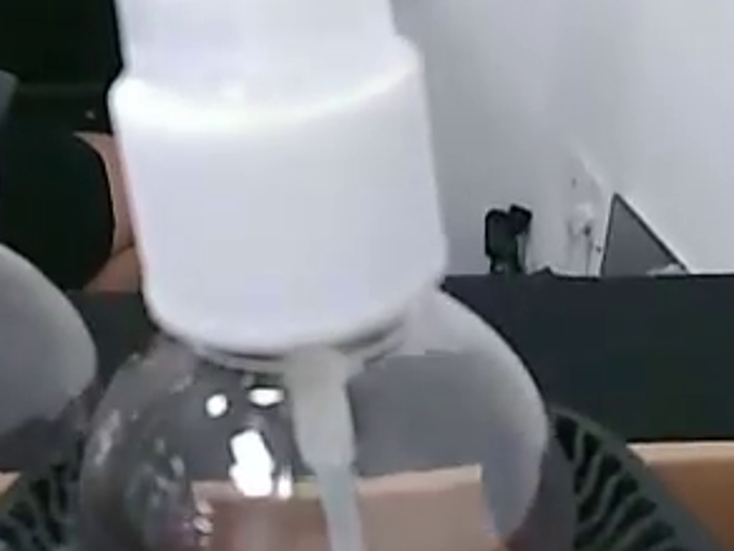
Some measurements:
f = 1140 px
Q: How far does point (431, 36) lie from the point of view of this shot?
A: Somewhere near 180.0 cm.
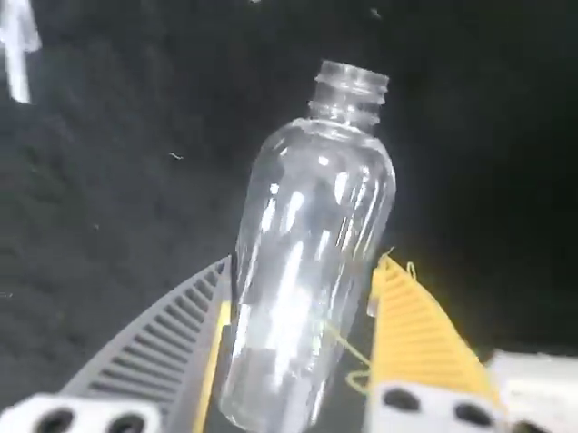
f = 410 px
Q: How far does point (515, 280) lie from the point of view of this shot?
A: Somewhere near 14.9 cm.
